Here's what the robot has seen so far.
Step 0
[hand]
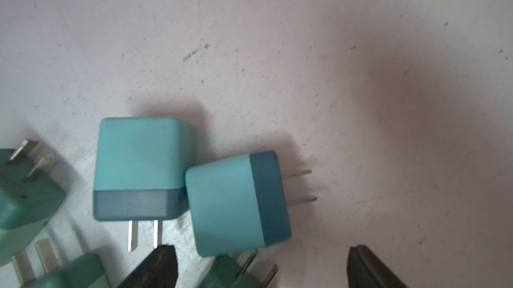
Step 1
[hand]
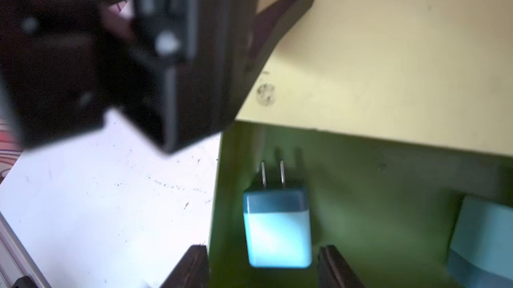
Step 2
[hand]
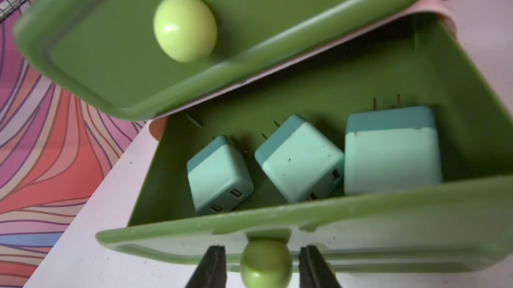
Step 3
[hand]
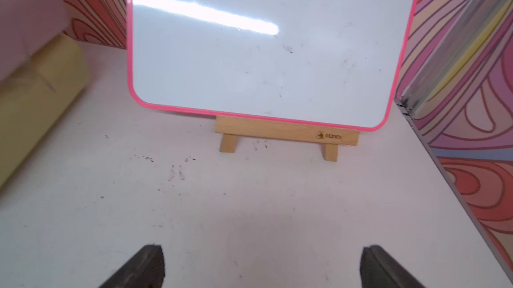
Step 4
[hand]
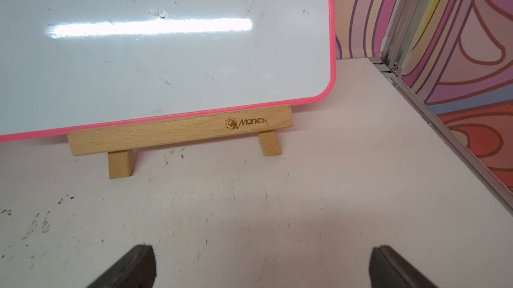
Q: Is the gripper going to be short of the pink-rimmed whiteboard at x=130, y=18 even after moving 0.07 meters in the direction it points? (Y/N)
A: Y.
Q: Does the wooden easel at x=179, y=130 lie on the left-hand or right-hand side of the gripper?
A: Left.
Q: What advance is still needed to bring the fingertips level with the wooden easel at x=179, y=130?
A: Roughly 0.130 meters.
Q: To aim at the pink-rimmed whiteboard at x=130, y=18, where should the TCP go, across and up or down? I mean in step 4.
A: Left 0.120 meters, up 0.083 meters.
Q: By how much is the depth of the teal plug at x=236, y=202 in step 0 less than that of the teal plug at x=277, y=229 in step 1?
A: 0.038 meters.
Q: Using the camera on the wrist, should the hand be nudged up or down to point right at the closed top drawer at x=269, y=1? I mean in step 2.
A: Up.
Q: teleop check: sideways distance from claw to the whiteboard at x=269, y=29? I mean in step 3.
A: Left 0.002 meters.
